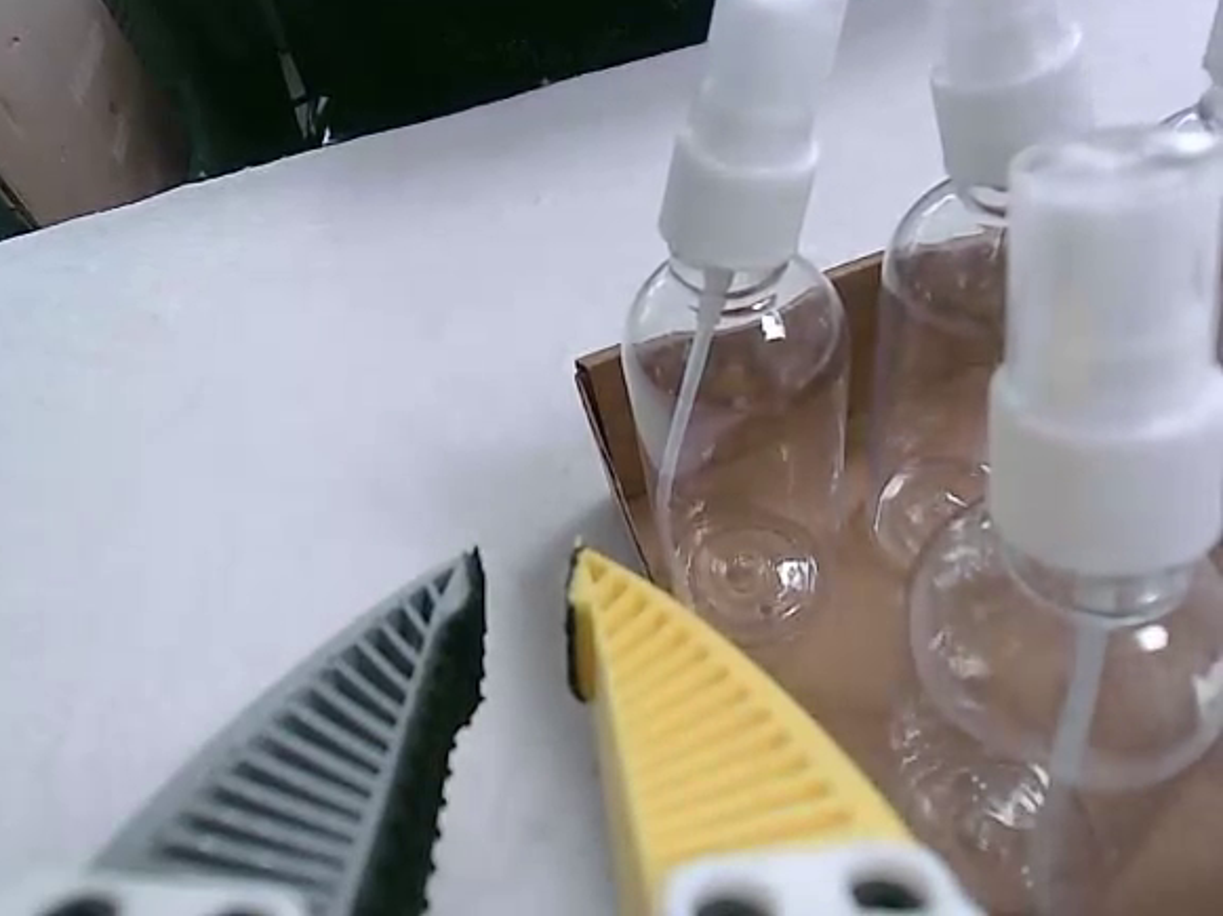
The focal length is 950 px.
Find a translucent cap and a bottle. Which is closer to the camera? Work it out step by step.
Translucent cap: pixel (744, 163), depth ≈ 13.8 cm
Bottle: pixel (733, 331), depth ≈ 15.9 cm
Depths: 13.8 < 15.9
Closer: translucent cap
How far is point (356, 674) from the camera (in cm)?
10.2
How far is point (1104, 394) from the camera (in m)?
0.093
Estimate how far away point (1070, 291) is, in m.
0.090
